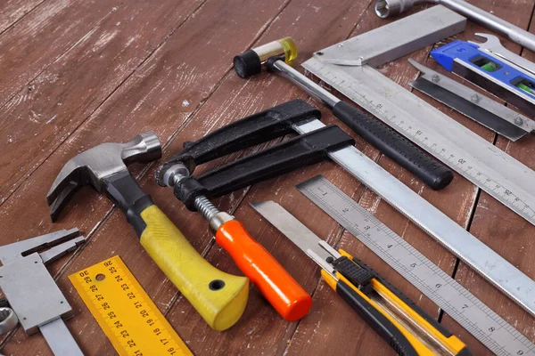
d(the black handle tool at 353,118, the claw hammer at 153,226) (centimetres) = 21.8
